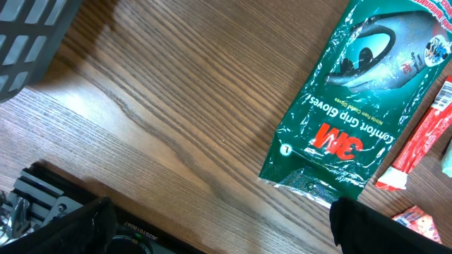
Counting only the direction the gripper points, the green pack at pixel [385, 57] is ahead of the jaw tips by 17cm.
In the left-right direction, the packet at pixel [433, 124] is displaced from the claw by 25cm right.
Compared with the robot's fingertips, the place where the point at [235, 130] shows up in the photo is higher.
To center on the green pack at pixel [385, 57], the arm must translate right.
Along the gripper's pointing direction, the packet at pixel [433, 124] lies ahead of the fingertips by 17cm.
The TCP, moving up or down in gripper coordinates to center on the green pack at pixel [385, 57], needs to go 3cm up.
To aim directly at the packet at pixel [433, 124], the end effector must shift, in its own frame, down.
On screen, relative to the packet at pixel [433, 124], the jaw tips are lower.
